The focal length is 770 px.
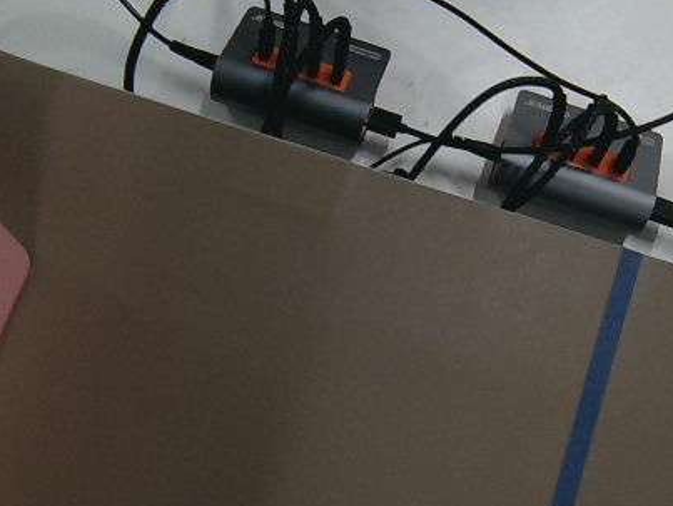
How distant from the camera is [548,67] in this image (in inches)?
19.63

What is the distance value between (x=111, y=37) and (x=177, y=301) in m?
0.230

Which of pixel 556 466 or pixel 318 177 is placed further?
pixel 318 177

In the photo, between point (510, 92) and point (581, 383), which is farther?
point (510, 92)

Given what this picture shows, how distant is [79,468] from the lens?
1.070ft

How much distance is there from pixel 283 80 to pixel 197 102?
11.3 cm

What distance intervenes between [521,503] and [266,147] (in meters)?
0.198

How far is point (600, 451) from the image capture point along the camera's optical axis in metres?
0.332

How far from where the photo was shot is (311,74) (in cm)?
45.9

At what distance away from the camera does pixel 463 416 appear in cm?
33.5

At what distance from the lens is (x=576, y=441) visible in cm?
33.3

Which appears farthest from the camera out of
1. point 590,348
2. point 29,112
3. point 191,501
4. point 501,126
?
point 501,126

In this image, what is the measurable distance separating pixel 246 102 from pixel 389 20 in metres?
0.116

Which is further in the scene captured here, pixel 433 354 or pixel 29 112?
pixel 29 112

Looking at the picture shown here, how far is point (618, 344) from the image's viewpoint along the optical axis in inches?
13.59

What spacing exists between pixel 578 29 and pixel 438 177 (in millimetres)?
142

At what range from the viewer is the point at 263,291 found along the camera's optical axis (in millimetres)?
348

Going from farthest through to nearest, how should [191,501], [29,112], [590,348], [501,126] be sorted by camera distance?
[501,126]
[29,112]
[590,348]
[191,501]

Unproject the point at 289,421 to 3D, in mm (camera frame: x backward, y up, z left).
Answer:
(-333, -73, 20)

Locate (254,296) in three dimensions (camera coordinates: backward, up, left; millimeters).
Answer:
(-347, -20, 37)

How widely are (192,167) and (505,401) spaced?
0.178 meters

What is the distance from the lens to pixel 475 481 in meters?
0.328

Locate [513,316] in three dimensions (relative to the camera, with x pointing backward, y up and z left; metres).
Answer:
(-0.348, -0.029, -0.081)
